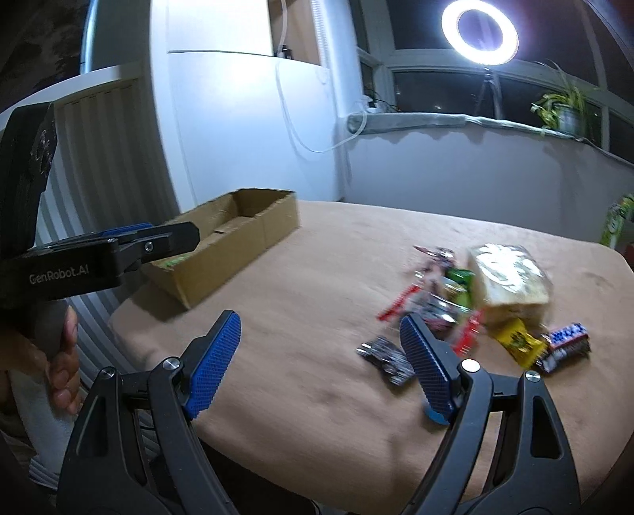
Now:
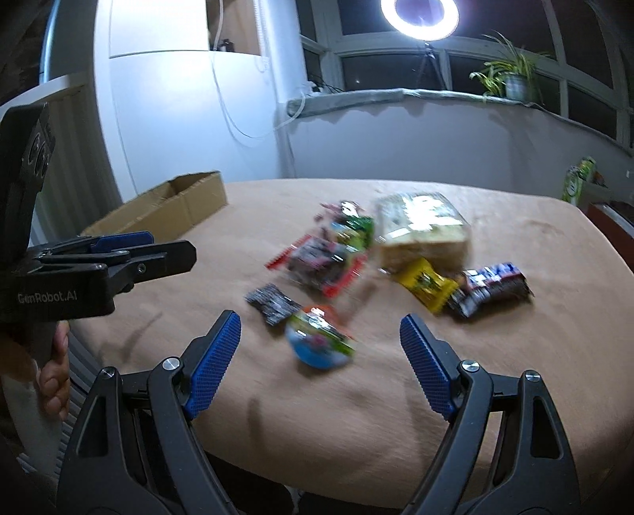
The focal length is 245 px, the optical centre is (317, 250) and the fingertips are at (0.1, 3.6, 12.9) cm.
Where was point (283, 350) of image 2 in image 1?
[406, 407]
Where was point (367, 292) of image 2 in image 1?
[472, 350]
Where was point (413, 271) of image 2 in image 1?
[509, 330]
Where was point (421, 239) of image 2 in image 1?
[520, 301]
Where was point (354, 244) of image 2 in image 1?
[461, 300]
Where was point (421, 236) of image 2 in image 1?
[519, 297]
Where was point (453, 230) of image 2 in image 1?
[540, 291]
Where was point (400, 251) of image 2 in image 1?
[502, 311]
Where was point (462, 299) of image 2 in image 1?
[545, 356]
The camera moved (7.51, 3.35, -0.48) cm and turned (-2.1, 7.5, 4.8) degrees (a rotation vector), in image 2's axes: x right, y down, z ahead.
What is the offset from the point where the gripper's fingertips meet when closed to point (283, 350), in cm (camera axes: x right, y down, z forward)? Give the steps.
Same point in image 1: (406, 407)
Lens distortion: too large to triangulate
Estimated depth: about 15.2 cm
Right of the camera: about -2.3 cm
Down from the camera: about 6.6 cm
Offset = (right, down, depth) - fingertips = (-2.3, 6.6, 15.2) - (0.1, 3.6, 12.9) = (-2.4, 3.0, 2.3) cm
Between the fingers? no
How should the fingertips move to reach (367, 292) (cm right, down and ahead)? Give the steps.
Same point in image 1: (472, 350)
Lens distortion: too large to triangulate
Estimated depth: about 18.8 cm
Right of the camera: about 3.9 cm
Down from the camera: about 3.4 cm
Offset = (right, down, depth) - fingertips = (3.9, 3.4, 18.8) - (0.1, 3.6, 12.9) = (3.8, -0.2, 5.9) cm
Between the fingers? no
